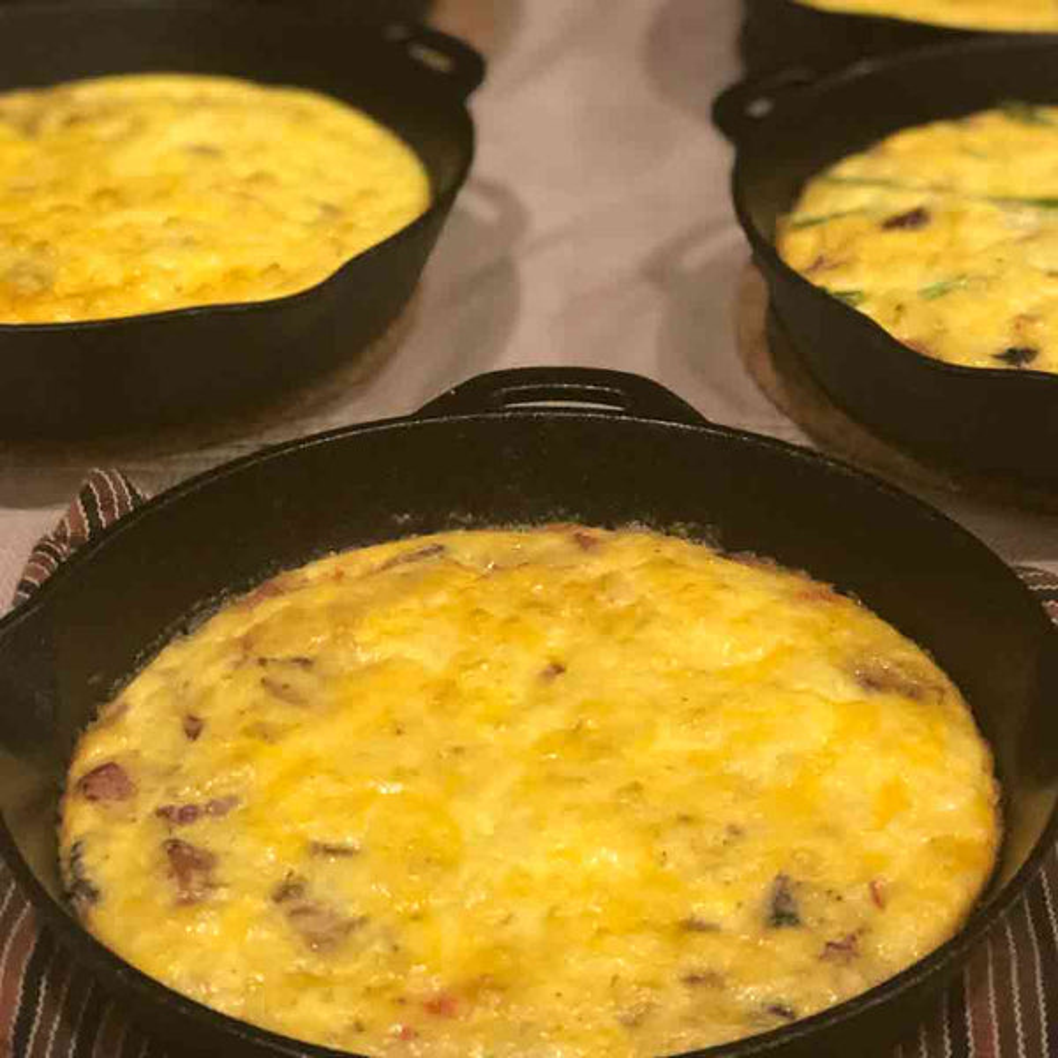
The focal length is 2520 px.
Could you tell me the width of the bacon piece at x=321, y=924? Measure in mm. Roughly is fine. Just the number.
14

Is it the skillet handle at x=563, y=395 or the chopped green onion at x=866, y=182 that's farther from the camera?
chopped green onion

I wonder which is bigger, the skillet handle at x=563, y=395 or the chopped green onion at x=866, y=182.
skillet handle

